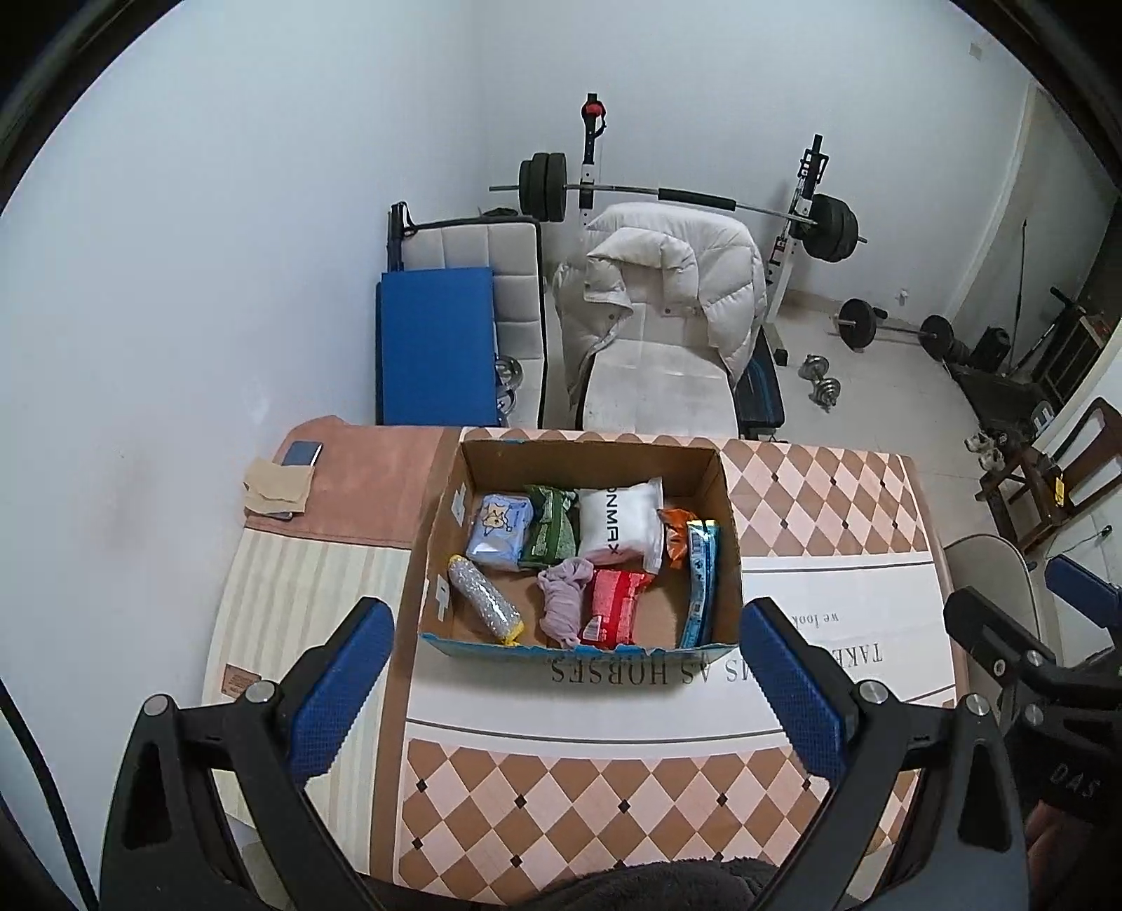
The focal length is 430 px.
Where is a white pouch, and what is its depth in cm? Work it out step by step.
Location: (621, 523)
Opposite edges: (579, 527), (662, 526)
Apparent span = √((662 - 579)² + (527 - 526)²) = 83 px
Real span ≈ 10.5 cm
Depth = focal length × real span / apparent span = 430 × 10.5 / 83 = 54.4 cm
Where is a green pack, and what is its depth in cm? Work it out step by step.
Location: (552, 537)
Opposite edges: (547, 566), (555, 488)
Apparent span = √((555 - 547)² + (566 - 488)²) = 78 px
Real span ≈ 10.0 cm
Depth = focal length × real span / apparent span = 430 × 10.0 / 78 = 55.1 cm
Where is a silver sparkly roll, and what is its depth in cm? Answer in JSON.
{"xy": [484, 607], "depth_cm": 46.9}
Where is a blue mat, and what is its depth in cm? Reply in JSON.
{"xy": [435, 344], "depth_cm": 99.1}
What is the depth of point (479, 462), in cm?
55.8
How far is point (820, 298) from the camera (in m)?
2.07
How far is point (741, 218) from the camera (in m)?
1.76
